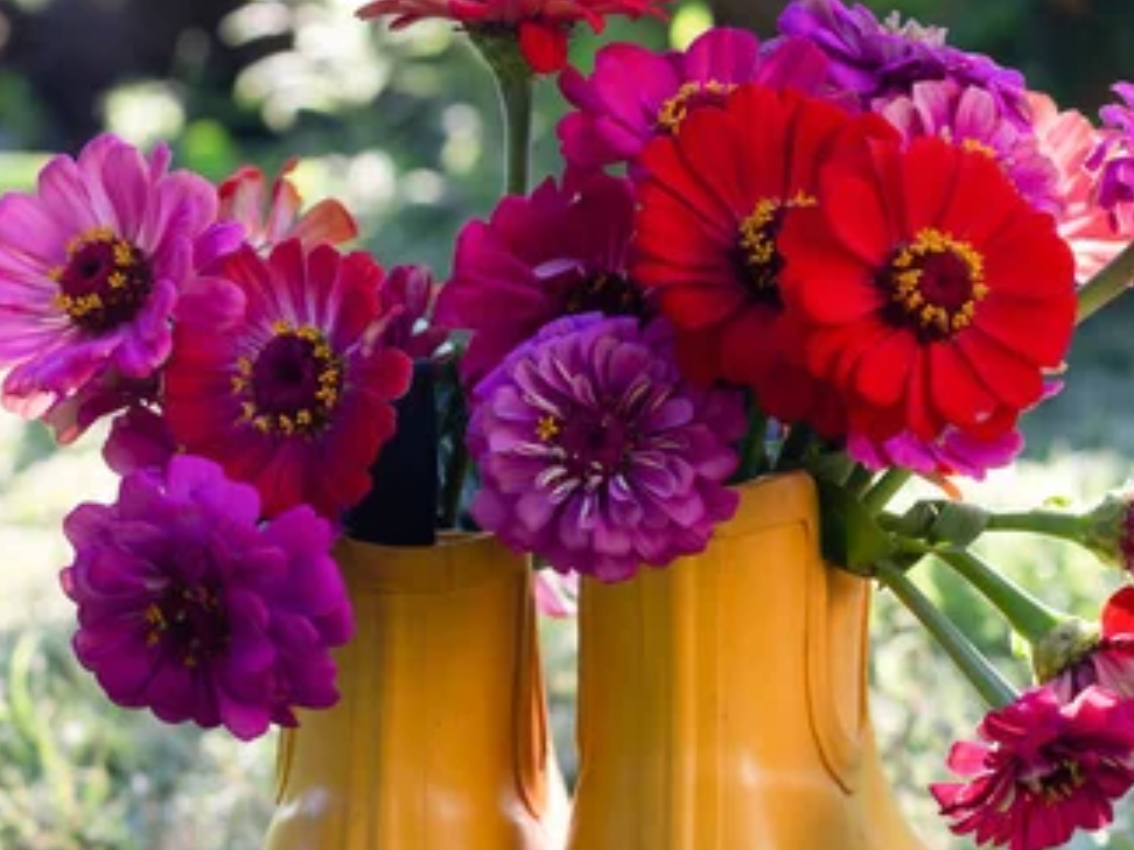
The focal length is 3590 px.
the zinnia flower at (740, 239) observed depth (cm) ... 83.6
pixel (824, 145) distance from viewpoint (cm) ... 83.8
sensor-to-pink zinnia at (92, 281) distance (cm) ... 85.9
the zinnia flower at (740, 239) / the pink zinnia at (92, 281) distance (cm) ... 15.8
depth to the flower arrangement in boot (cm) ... 83.0
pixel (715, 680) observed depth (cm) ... 87.5
